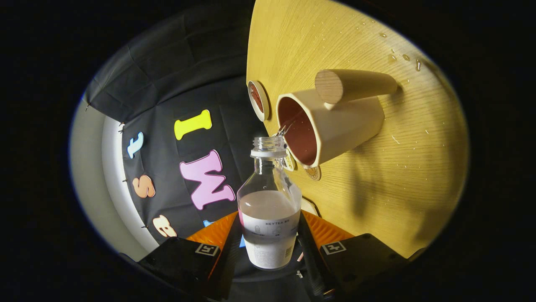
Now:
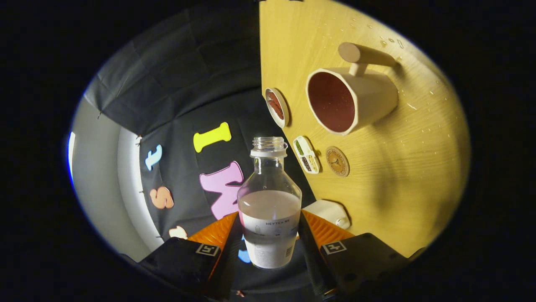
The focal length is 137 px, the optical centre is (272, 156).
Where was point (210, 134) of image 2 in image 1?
[191, 121]
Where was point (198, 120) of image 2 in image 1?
[180, 106]
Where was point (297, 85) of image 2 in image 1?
[280, 83]
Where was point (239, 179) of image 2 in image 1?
[218, 168]
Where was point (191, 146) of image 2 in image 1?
[172, 133]
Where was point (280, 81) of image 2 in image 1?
[263, 75]
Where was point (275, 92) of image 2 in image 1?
[257, 86]
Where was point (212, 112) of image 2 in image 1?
[194, 98]
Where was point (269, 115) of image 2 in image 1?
[251, 106]
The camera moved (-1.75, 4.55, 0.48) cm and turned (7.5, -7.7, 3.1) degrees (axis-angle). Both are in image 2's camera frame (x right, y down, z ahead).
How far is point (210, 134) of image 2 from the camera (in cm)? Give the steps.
Same point in image 1: (191, 121)
Lens distortion: too large to triangulate
Estimated depth ≈ 86.7 cm
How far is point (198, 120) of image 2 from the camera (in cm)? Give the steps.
Same point in image 1: (180, 106)
Lens distortion: too large to triangulate
Estimated depth ≈ 91.3 cm
